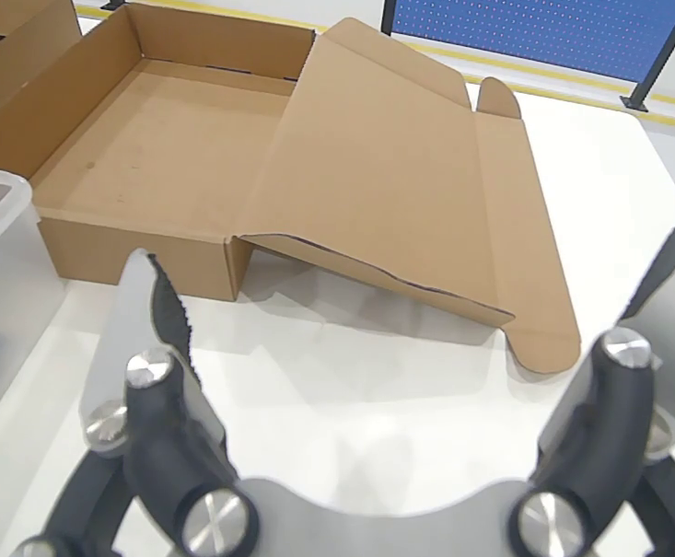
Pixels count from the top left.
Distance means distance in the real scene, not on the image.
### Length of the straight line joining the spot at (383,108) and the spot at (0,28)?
Around 45.8 centimetres.

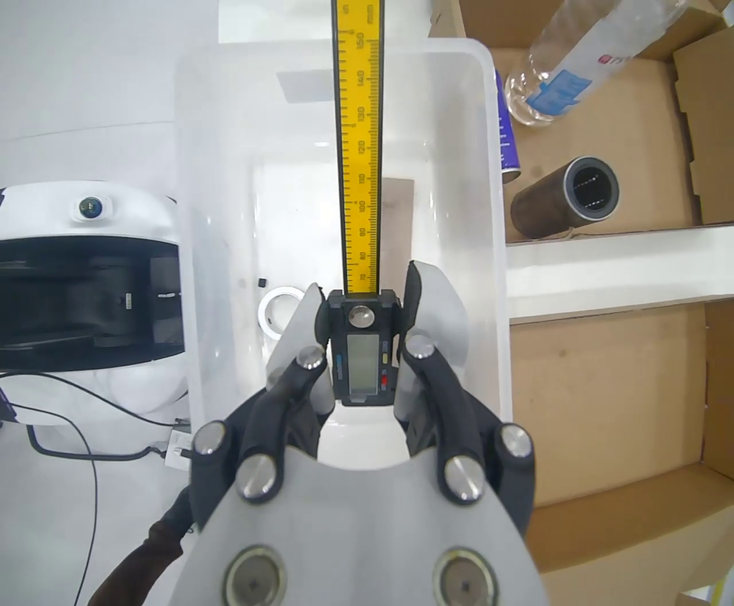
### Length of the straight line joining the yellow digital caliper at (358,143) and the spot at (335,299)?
Around 5.9 centimetres.

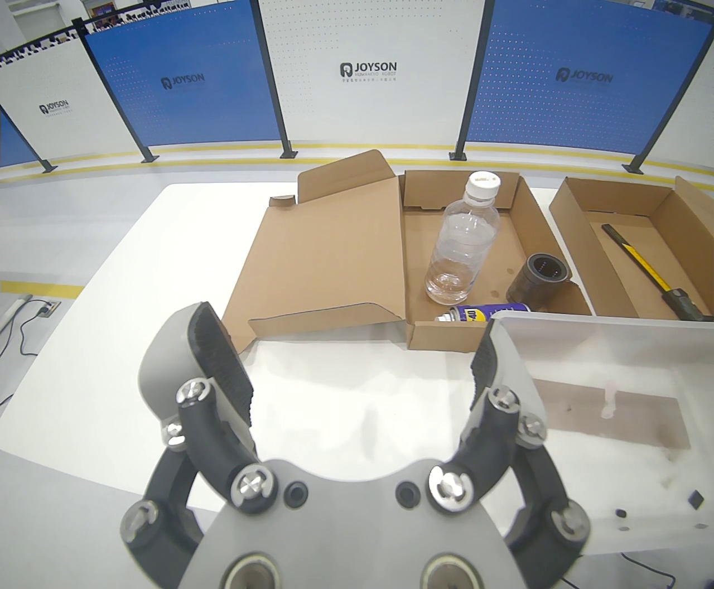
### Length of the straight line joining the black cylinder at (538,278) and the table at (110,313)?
Around 64.5 centimetres.

